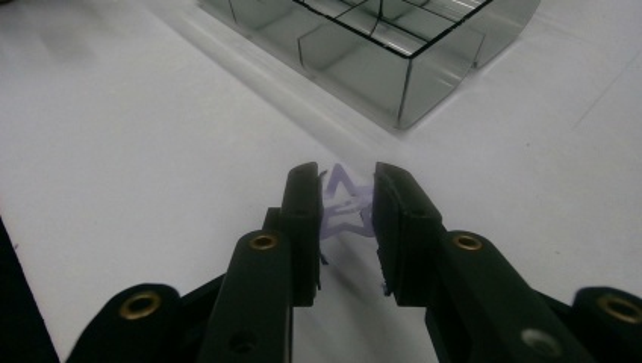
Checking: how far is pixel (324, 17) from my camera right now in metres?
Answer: Roughly 0.130 m.
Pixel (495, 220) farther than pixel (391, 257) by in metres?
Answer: Roughly 0.047 m.
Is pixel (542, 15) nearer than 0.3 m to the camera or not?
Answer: Yes.
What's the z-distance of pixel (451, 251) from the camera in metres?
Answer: Roughly 0.066 m.
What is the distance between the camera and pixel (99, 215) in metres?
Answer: Roughly 0.135 m.
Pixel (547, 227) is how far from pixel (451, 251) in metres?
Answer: Roughly 0.082 m.
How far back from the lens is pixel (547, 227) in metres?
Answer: Roughly 0.123 m.
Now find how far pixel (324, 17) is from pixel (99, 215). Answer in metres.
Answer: Roughly 0.122 m.
